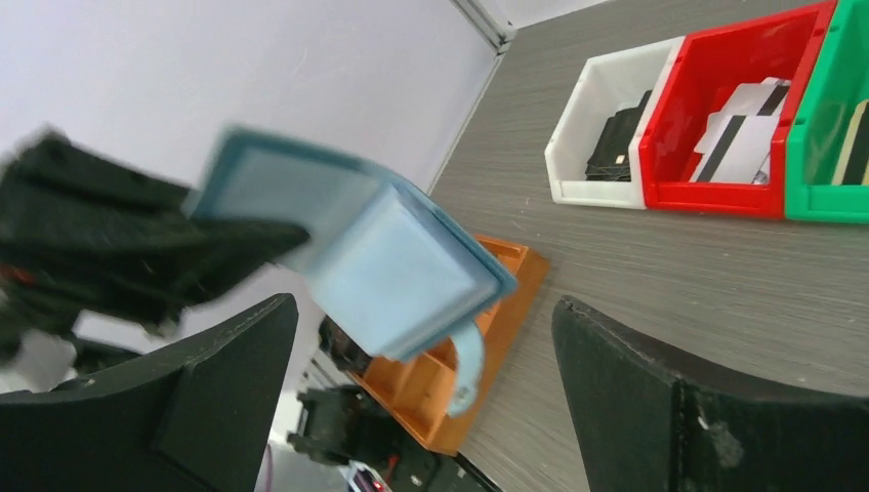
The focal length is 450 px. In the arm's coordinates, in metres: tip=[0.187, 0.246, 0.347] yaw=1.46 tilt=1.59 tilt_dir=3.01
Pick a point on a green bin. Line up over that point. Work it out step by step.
Green bin: pixel (819, 200)
Spot straight below the gripper: (740, 483)
Gap right in the picture ≈ 0.143 m
Gap up in the picture ≈ 0.165 m
Picture right, in the arm's axes = (cos(yaw), sin(yaw)) = (cos(1.46), sin(1.46)) = (0.111, 0.994)
Picture up, in the arm's axes = (-sin(yaw), cos(yaw)) = (-0.994, 0.111)
Move = gap right · picture right + gap up · picture up = 0.143 · (0.111, 0.994) + 0.165 · (-0.994, 0.111) = (-0.148, 0.160) m
Target = tip + move = (0.187, 0.246) + (-0.148, 0.160) = (0.039, 0.406) m
Length of the move = √((-0.148)² + 0.160²) = 0.218 m
Already lined up (within 0.02 m)? 0.218 ≥ 0.02, so no
